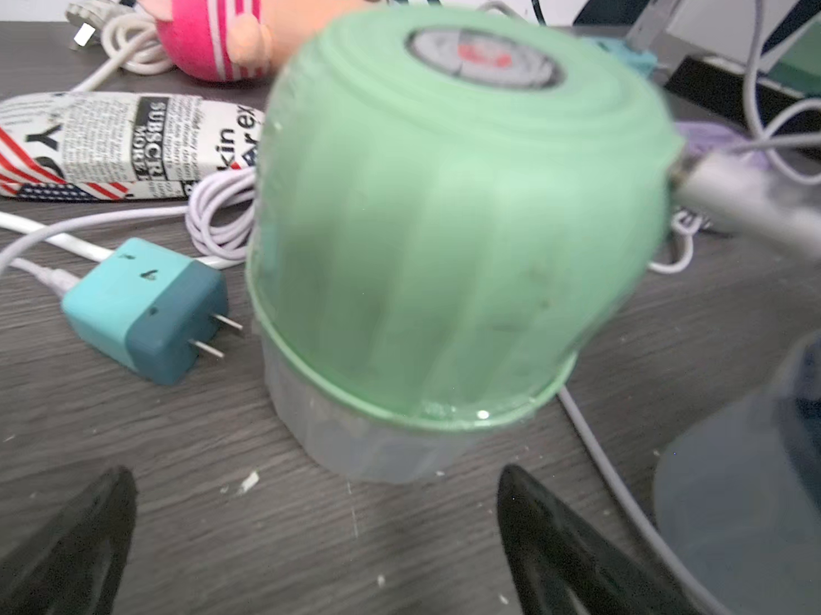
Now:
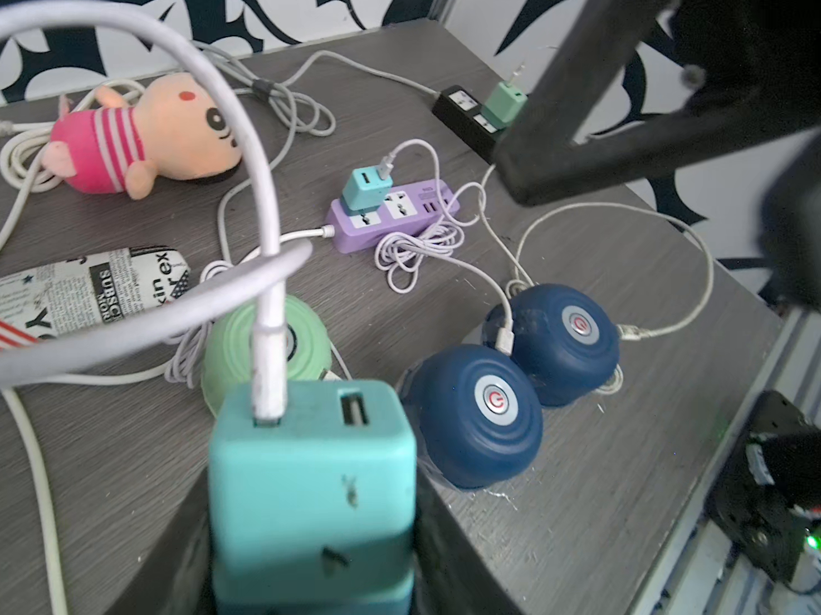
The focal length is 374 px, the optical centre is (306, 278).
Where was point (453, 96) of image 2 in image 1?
[708, 60]
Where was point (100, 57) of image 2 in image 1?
hidden
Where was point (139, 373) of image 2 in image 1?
hidden
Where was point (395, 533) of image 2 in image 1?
moved
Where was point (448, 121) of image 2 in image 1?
[695, 94]
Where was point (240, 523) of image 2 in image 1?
moved
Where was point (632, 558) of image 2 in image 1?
out of view
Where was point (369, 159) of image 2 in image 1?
hidden
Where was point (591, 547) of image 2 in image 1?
out of view
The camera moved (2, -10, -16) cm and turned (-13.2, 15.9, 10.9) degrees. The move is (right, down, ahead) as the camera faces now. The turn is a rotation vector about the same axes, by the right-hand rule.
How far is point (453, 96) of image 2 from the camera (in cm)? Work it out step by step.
Same point in image 1: (708, 60)
Lens distortion: small, but non-square pixels can throw off triangulation
Depth by eye ≈ 56.0 cm
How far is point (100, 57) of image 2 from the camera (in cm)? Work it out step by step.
Same point in image 1: hidden, so can't triangulate
Depth by eye ≈ 47.4 cm
